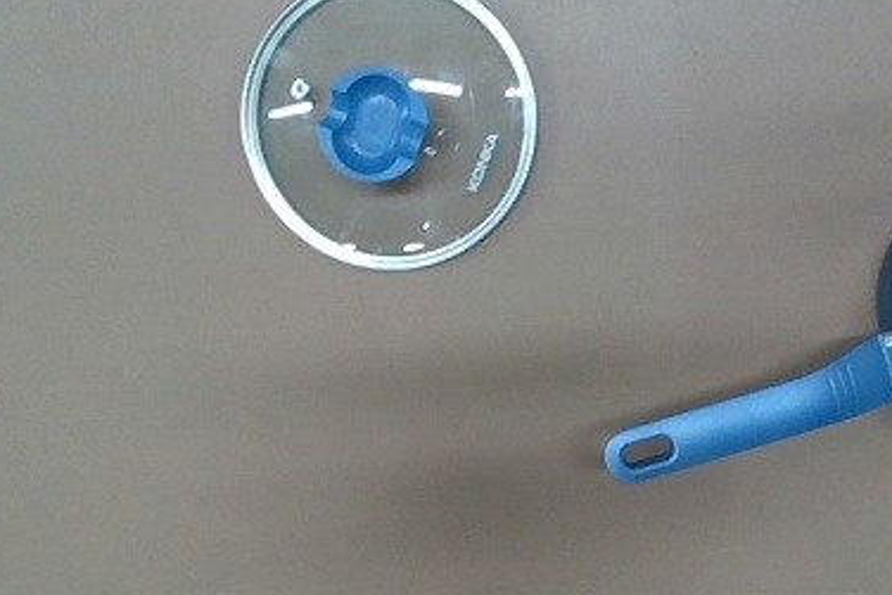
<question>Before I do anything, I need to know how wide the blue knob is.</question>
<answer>Approximately 2.1 in.</answer>
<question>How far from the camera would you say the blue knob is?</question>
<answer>19.4 in, roughly.</answer>
